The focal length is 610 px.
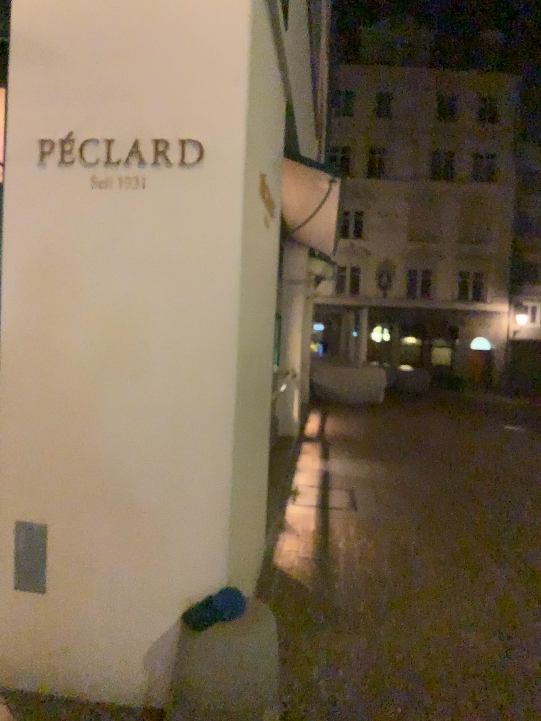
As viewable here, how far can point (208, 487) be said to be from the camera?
2426mm

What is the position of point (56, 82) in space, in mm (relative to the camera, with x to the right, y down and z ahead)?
(-856, -1089, 2447)

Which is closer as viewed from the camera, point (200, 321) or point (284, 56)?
point (200, 321)

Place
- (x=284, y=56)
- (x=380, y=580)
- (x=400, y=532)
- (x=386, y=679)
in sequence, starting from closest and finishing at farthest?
(x=386, y=679) → (x=284, y=56) → (x=380, y=580) → (x=400, y=532)

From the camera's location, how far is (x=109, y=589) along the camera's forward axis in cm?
249

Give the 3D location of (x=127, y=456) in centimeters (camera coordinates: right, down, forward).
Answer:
(-57, 42, 245)

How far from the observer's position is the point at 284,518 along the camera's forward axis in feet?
15.8

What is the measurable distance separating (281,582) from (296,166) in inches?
104

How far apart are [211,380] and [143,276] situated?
492mm

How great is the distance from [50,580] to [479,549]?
3325 millimetres

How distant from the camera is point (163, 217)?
94.1 inches

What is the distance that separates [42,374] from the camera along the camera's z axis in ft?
8.23

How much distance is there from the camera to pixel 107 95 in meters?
2.41

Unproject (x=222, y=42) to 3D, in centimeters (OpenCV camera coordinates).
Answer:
(-18, -118, 232)

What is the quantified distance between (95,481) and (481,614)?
2.46m

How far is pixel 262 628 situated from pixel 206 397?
0.91 m

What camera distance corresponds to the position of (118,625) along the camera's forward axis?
2.49m

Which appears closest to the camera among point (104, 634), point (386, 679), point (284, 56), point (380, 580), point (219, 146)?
point (219, 146)

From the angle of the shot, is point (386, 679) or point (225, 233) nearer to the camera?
point (225, 233)

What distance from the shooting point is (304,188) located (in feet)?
13.8

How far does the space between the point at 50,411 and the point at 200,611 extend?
1.00m

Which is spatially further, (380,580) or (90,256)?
(380,580)

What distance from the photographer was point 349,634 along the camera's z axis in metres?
3.17
